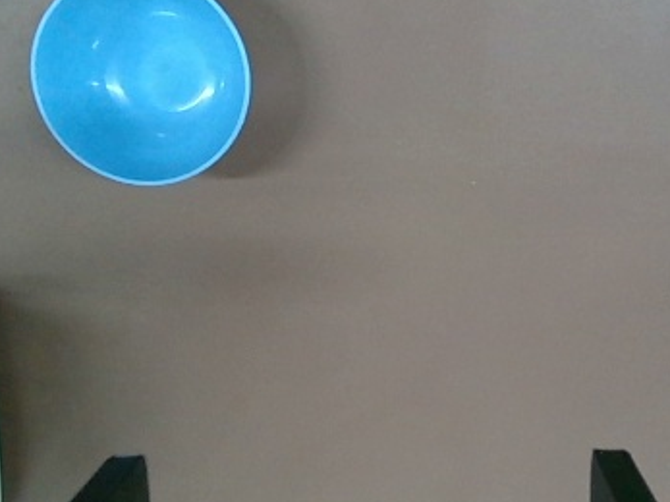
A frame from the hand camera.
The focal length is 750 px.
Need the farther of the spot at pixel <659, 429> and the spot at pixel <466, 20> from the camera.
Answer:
spot at pixel <659, 429>
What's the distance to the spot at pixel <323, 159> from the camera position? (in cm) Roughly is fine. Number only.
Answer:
53
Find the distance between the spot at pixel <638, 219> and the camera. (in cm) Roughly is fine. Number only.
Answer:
52
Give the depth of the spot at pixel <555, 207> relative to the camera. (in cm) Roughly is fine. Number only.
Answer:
52
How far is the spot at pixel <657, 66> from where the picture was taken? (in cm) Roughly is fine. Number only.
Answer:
48
